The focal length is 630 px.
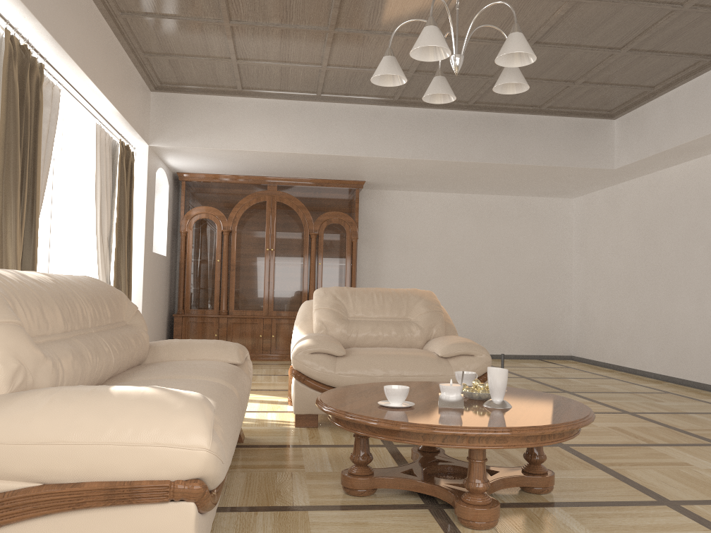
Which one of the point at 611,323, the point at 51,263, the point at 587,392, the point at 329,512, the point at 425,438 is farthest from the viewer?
the point at 611,323

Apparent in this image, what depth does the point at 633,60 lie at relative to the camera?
5364 millimetres

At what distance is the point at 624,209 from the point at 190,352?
610cm

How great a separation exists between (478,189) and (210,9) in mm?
4763

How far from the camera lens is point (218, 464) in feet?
5.37

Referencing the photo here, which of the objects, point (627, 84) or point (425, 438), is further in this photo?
point (627, 84)

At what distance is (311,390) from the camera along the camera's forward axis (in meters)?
3.94

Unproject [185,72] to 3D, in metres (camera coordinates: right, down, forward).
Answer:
(-1.61, -1.83, 5.92)

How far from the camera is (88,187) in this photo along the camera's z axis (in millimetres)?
6180

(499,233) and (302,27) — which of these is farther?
(499,233)

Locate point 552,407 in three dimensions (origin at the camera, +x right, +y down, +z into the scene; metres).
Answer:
(0.81, 0.58, 2.58)

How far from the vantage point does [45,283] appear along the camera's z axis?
2333mm

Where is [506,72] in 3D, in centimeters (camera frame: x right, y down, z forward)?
(69, -88, 286)

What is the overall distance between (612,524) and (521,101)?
5.03 m

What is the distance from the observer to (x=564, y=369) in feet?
25.1

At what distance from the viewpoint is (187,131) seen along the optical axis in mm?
6384

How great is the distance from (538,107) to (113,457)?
6163 millimetres

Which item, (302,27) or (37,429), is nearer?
(37,429)

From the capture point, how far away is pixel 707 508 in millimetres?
2552

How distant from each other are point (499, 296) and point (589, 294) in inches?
46.8

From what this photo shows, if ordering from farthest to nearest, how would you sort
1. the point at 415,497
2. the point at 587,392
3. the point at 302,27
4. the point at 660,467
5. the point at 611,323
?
the point at 611,323
the point at 587,392
the point at 302,27
the point at 660,467
the point at 415,497

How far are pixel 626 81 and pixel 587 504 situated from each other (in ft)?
14.9

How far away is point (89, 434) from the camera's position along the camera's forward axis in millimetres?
1544
